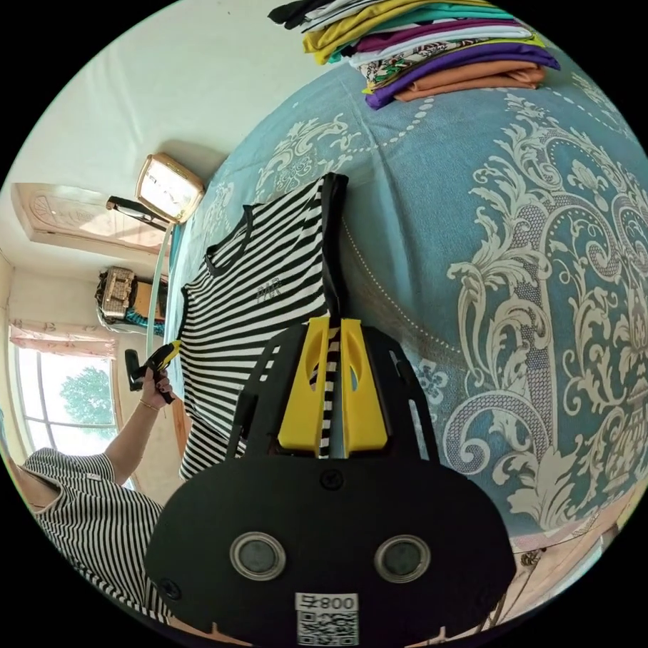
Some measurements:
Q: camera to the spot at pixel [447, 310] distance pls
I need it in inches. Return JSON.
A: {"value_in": 6.4}
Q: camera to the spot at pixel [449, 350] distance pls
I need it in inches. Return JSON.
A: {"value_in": 6.3}
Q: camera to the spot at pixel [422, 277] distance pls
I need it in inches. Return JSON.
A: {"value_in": 7.1}
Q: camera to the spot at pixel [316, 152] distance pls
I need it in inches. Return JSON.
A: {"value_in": 12.6}
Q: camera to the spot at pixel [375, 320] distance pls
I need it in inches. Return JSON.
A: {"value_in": 8.3}
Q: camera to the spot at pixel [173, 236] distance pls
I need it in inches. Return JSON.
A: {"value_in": 41.8}
